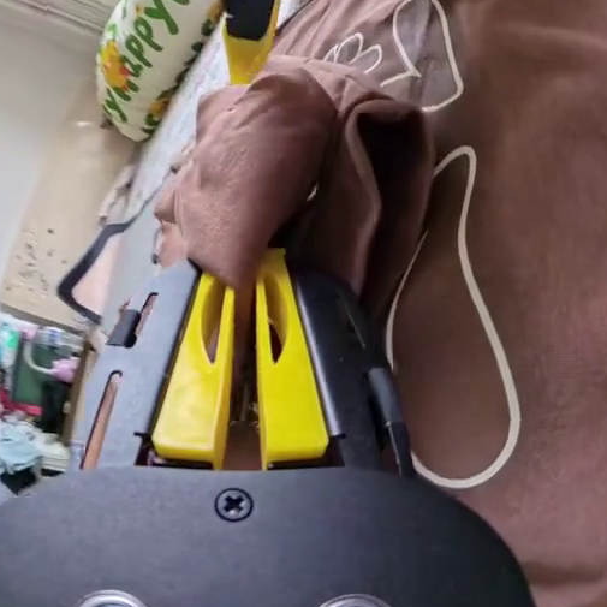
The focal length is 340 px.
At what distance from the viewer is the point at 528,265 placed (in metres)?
0.137

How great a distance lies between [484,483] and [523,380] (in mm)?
47

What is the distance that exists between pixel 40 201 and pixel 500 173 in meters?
2.654

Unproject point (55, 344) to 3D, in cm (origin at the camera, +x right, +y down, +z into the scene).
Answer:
(-145.0, 30.6, 167.3)

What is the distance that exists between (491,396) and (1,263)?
2.693 meters

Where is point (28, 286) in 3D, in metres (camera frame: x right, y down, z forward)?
(-1.864, -0.038, 1.818)

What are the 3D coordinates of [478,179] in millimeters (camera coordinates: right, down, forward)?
(96, -61, 162)

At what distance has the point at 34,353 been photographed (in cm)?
158.9

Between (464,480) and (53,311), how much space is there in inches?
97.95

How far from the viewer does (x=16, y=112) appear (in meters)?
1.641

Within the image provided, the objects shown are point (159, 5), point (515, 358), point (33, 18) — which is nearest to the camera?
point (515, 358)

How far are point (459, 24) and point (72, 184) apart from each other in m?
2.582

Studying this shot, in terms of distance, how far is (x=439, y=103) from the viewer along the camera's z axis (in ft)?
0.603

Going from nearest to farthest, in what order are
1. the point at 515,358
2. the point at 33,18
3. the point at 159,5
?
the point at 515,358 < the point at 159,5 < the point at 33,18

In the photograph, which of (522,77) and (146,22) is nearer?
(522,77)

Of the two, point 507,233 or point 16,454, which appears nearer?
point 507,233

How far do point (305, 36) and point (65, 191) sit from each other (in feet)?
7.798

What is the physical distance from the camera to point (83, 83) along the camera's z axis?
6.255 ft

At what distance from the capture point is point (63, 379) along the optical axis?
1.642 m

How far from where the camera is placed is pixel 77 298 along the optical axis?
4.778ft

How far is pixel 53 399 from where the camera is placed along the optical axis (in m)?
1.547

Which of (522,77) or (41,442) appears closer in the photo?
(522,77)

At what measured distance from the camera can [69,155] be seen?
75.37 inches
